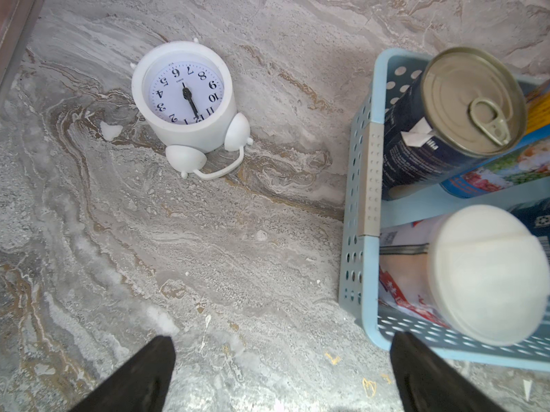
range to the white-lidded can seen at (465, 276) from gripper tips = 94 mm.
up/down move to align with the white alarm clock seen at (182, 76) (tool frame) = 95 mm up.
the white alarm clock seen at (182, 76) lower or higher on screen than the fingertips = Higher.
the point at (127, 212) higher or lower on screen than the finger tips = Higher.
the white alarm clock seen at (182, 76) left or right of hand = Left.
